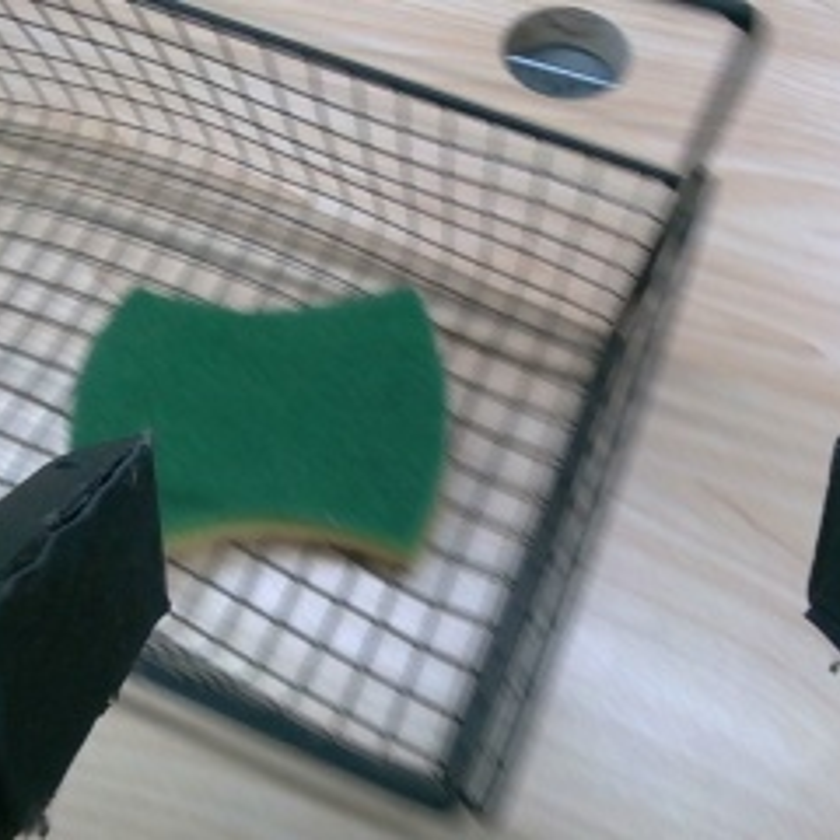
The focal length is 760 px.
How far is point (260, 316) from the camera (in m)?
0.215
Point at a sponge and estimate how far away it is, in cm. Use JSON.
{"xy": [271, 421], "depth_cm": 20.3}
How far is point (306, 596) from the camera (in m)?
0.209
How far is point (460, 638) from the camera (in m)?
0.205
